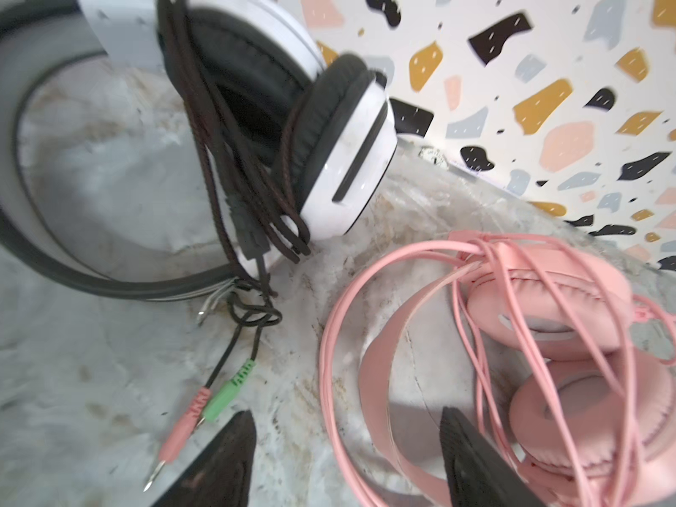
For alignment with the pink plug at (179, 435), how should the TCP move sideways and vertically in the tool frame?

Left: 0.086 meters, then down: 0.050 meters.

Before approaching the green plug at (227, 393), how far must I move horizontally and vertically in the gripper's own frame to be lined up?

Left: 0.065 meters, then down: 0.039 meters.

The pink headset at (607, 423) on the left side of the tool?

Nope.

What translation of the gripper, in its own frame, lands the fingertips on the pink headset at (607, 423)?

Right: 0.140 meters, then down: 0.051 meters, then forward: 0.039 meters.

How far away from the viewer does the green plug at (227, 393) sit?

0.155 meters.

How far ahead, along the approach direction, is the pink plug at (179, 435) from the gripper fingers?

0.034 meters.

